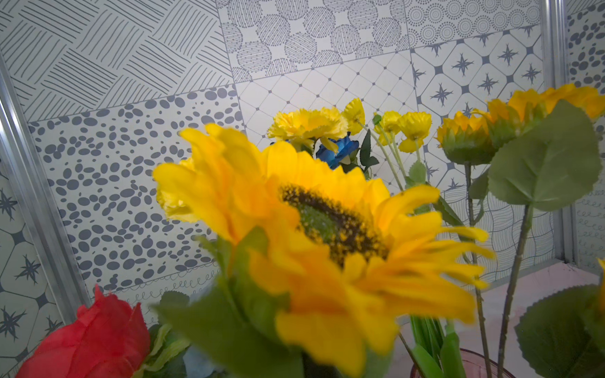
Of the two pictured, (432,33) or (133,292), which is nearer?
(133,292)

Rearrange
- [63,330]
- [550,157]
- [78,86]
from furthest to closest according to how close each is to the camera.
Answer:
[78,86], [550,157], [63,330]

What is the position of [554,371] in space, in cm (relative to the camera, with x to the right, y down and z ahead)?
(19.6, 13.2, 19.4)

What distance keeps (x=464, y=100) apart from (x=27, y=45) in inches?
36.04

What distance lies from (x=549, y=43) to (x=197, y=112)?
0.875 m

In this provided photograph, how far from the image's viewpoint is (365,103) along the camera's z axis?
534mm

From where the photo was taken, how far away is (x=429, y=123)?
1.157 ft

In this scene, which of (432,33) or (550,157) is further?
(432,33)

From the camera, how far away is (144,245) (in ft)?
1.563

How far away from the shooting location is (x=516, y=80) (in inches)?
23.93

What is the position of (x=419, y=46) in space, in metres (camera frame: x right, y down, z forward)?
(0.274, -0.314, 0.541)

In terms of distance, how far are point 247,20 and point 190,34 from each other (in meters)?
0.117

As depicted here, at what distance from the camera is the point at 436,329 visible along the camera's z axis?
26.1 cm

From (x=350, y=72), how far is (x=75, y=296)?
704 millimetres

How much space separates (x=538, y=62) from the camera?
2.014 ft

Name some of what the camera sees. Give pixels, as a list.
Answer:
- sunflower [326, 227]

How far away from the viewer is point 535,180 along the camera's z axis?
0.663 feet

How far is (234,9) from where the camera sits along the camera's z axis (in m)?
0.450
